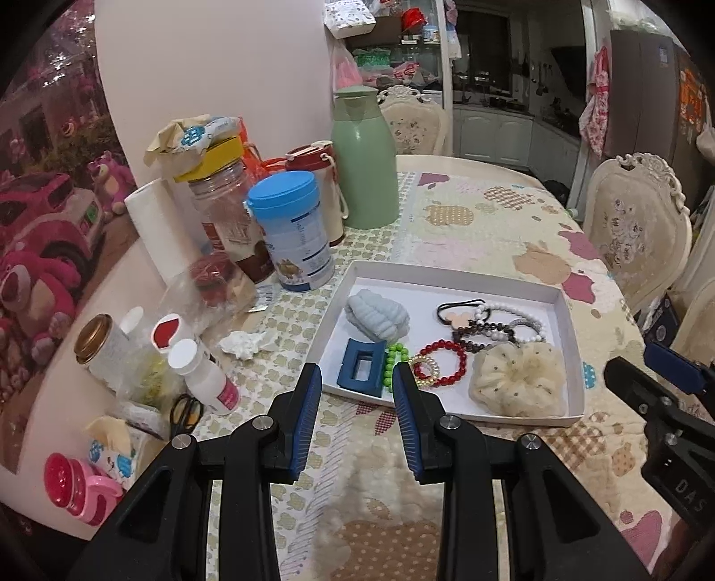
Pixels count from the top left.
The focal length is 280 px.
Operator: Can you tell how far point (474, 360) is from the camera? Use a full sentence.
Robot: From the look of it, point (474, 360) is 29.9 cm from the camera.
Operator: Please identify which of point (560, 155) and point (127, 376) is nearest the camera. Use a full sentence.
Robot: Of point (560, 155) and point (127, 376), the lower depth value goes to point (127, 376).
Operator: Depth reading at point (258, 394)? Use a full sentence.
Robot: Point (258, 394) appears at a camera distance of 32.0 cm.
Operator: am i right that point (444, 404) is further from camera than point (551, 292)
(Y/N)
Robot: N
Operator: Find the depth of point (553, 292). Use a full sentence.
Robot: In camera coordinates, point (553, 292) has a depth of 34.5 cm.
